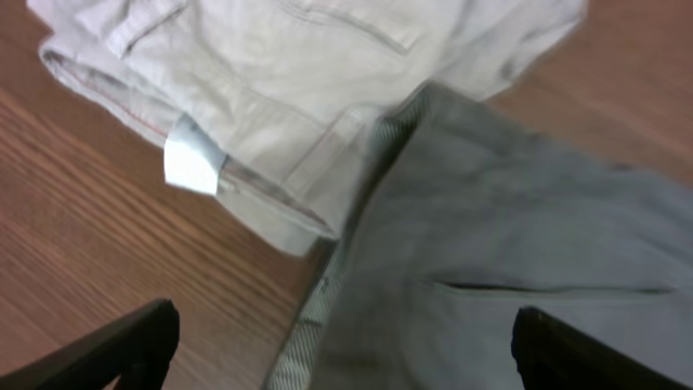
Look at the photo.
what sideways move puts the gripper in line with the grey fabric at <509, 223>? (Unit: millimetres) 105 millimetres to the right
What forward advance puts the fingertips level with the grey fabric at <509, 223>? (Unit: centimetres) 12.5 centimetres
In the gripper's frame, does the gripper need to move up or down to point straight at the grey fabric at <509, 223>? down
